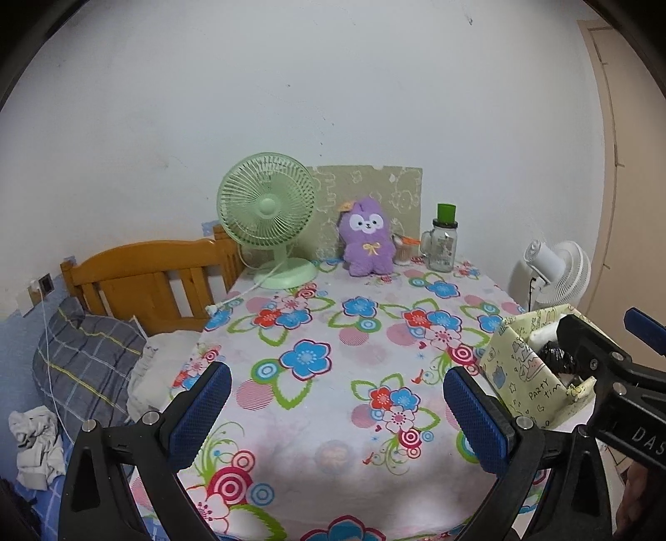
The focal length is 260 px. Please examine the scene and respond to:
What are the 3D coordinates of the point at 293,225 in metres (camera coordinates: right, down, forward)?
(-0.092, -0.141, 0.535)

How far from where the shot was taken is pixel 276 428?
28.1 centimetres

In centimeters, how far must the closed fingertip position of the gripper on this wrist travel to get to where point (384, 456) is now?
19.6

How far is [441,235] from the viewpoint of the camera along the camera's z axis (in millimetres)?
638

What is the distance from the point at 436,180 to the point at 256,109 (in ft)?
1.90

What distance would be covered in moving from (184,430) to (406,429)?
0.28 meters

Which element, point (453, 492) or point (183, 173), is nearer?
point (453, 492)

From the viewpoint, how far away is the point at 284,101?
56.3 cm

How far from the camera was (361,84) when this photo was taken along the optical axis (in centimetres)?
55.0

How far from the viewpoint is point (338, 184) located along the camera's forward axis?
692mm

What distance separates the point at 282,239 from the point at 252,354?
0.26 meters

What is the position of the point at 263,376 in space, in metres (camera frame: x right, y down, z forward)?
(-0.110, 0.130, 0.362)

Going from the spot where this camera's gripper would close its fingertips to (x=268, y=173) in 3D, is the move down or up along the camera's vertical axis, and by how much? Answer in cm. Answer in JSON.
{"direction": "up", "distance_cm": 27.0}

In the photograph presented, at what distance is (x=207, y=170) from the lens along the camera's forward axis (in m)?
0.63

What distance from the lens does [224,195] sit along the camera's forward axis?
0.47 m

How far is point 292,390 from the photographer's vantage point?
0.34 m

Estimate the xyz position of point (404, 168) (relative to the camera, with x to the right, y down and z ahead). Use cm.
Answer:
(20.4, -36.3, 67.8)

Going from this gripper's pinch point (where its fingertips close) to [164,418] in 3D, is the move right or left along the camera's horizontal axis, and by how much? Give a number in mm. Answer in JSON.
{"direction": "left", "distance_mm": 56}

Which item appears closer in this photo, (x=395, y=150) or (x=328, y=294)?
(x=328, y=294)

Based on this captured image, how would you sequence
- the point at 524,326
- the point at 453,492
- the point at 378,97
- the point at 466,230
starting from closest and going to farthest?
the point at 453,492 < the point at 524,326 < the point at 378,97 < the point at 466,230

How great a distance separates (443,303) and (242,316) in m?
0.43

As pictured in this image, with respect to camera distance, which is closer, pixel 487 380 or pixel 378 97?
pixel 487 380

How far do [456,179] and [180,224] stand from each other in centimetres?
89.0

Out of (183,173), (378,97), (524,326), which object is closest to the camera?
(524,326)

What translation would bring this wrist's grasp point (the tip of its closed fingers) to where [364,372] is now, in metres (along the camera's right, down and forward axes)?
(0.044, 0.087, 0.237)

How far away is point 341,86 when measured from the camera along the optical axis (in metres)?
0.55

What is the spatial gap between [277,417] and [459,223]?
0.78m
